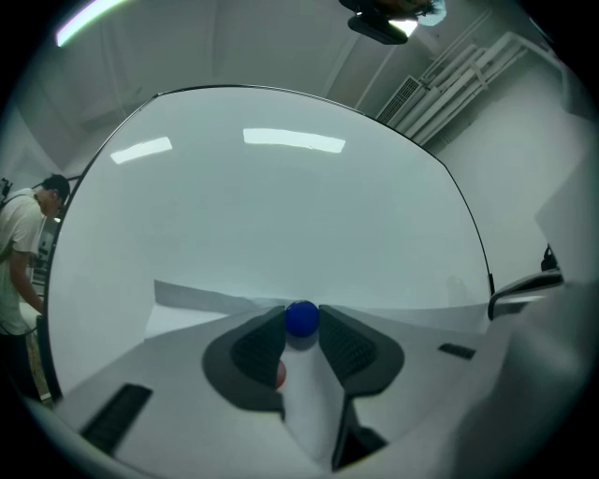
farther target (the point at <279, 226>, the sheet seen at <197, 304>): the point at <279, 226>
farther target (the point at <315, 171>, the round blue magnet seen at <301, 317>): the point at <315, 171>
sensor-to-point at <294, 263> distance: 11.8 centimeters
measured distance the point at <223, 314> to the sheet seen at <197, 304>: 2.2 centimeters
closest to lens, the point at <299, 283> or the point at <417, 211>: the point at <299, 283>
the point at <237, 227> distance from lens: 11.6 centimeters
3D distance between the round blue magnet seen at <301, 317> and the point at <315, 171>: 16.1 centimeters
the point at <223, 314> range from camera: 9.7 centimeters
